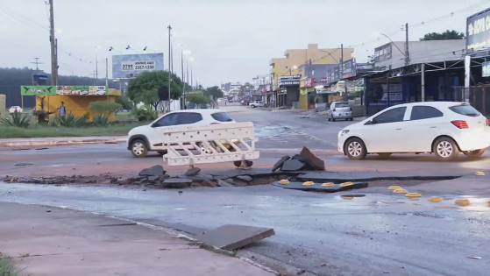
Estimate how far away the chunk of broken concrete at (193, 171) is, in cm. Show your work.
Opposite edges: (184, 174), (200, 169)
Physical span ~ 38.4 cm
Apparent span = sqrt((200 - 184)**2 + (174 - 169)**2) = 17 px
Focal length ~ 560 px
Distance = focal length * physical span / apparent span = 560 * 38.4 / 17 = 1264.9 cm
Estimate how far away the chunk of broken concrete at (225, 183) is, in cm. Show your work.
Opposite edges: (216, 181), (234, 186)
Physical span ~ 41.0 cm
Apparent span = sqrt((234 - 216)**2 + (186 - 181)**2) = 19 px
Distance = focal length * physical span / apparent span = 560 * 41.0 / 19 = 1208.4 cm
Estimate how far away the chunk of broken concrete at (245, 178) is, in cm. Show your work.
Opposite edges: (236, 176), (252, 179)
Physical span ~ 36.6 cm
Apparent span = sqrt((252 - 236)**2 + (179 - 176)**2) = 16 px
Distance = focal length * physical span / apparent span = 560 * 36.6 / 16 = 1281.0 cm
